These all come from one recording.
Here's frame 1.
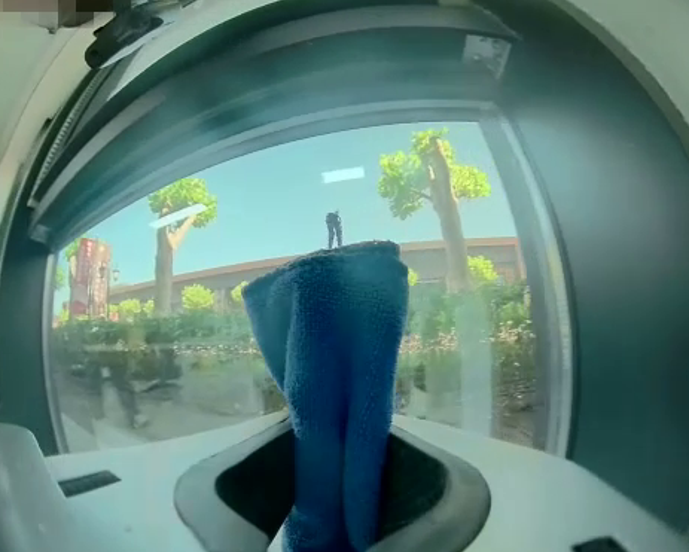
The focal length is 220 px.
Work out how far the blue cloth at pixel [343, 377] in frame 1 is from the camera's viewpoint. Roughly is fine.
3 in
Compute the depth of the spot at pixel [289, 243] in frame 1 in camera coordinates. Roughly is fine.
9 in
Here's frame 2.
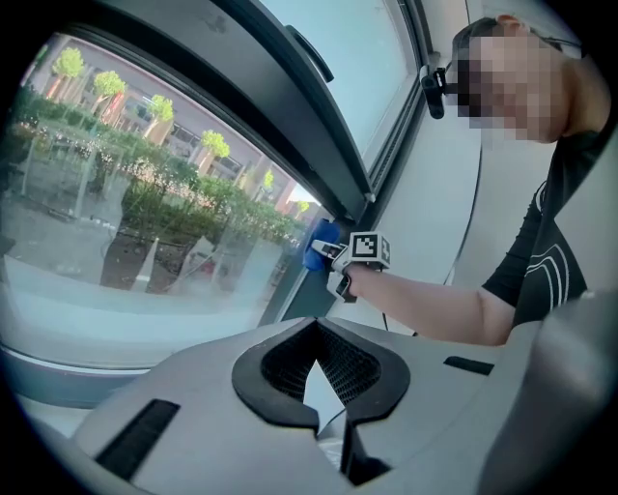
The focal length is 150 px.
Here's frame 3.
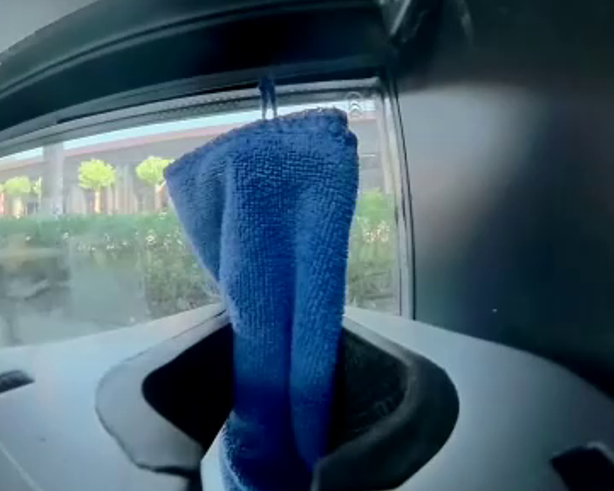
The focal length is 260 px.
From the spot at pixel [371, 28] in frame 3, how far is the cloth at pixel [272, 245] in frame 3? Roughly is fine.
4 in
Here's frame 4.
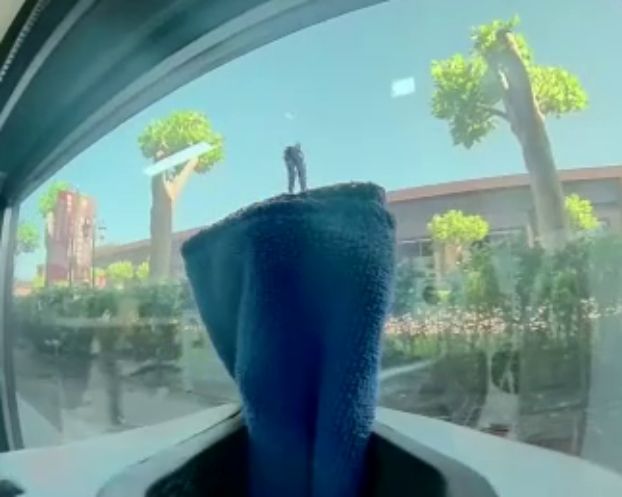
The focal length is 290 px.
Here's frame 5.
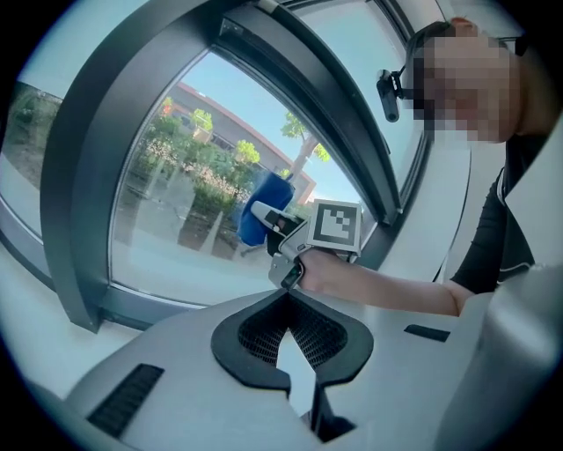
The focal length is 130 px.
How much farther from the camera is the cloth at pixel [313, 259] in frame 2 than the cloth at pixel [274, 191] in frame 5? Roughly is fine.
6 in
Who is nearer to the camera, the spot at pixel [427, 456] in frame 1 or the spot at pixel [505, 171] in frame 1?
the spot at pixel [427, 456] in frame 1
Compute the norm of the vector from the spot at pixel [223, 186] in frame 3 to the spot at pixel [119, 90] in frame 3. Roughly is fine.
3 in
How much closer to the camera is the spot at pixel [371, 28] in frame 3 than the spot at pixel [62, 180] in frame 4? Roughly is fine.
9 in
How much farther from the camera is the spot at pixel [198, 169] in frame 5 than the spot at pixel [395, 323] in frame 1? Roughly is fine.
6 in
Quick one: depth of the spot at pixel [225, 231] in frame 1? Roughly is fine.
9 in
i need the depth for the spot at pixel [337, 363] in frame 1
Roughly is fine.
3 in
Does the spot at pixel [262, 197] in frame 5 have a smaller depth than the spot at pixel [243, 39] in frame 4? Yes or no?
no
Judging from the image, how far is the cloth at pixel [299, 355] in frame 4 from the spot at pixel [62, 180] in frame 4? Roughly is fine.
17 in
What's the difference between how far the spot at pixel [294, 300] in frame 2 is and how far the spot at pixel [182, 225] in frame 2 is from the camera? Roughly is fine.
11 in
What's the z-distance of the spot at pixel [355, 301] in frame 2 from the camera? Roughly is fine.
13 in
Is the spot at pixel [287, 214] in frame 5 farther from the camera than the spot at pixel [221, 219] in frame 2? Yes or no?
no
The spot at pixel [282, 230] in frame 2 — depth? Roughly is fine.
15 in
